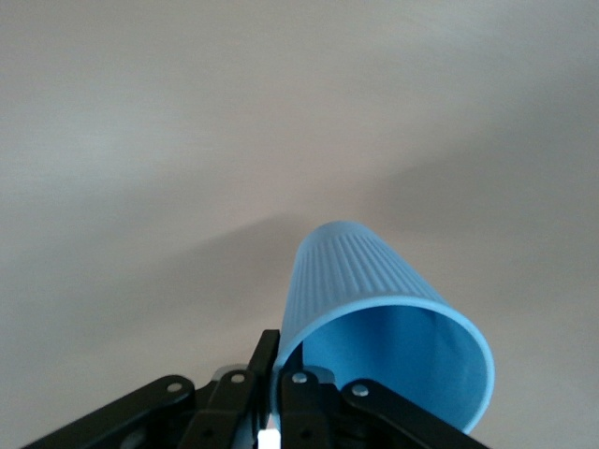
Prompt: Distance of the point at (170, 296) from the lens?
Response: About 33.8 centimeters from the camera.

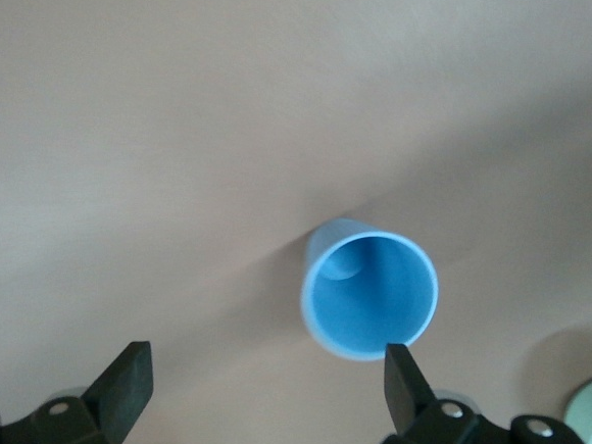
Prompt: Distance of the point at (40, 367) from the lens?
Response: About 34.6 centimeters from the camera.

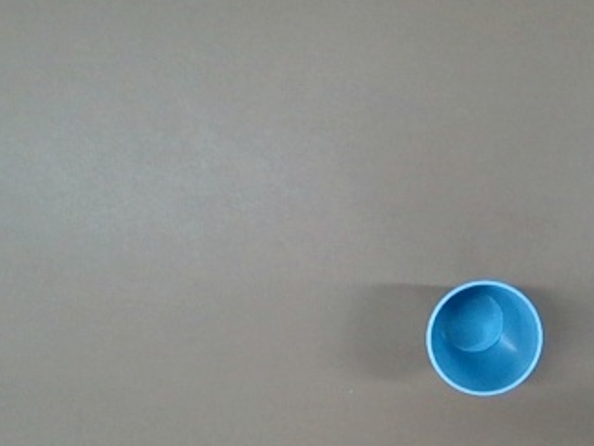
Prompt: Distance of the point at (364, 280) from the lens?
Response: About 60.6 centimeters from the camera.

